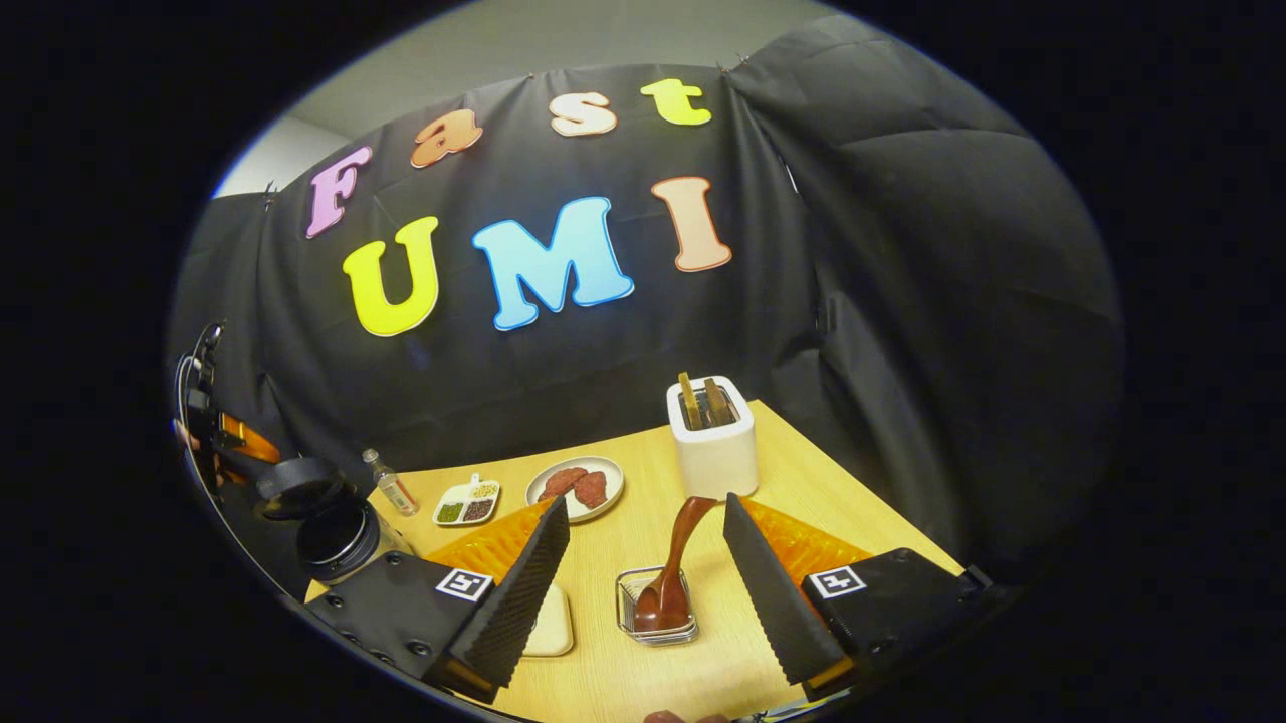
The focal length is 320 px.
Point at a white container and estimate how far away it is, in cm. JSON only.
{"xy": [716, 450], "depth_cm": 43.8}
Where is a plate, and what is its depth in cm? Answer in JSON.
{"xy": [596, 463], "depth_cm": 65.7}
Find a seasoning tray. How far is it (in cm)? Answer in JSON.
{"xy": [475, 493], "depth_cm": 59.7}
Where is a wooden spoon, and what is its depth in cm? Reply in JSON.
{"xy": [663, 611], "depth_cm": 21.5}
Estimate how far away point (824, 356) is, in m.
0.855
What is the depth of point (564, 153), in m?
0.642
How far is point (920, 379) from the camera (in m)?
0.575
